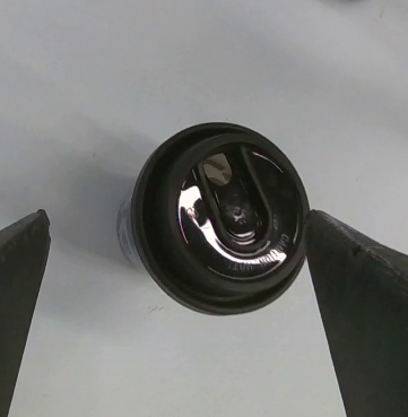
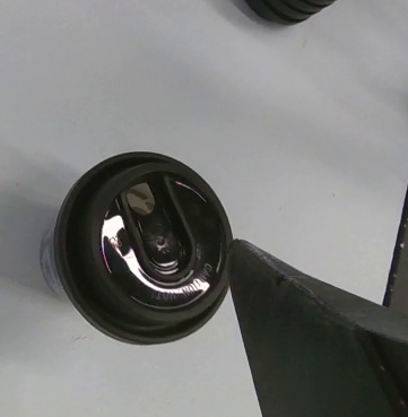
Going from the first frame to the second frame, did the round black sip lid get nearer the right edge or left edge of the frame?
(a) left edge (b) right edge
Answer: (a) left edge
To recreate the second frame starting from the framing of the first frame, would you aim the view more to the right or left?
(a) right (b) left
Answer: (a) right
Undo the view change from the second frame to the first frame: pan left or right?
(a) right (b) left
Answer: (a) right
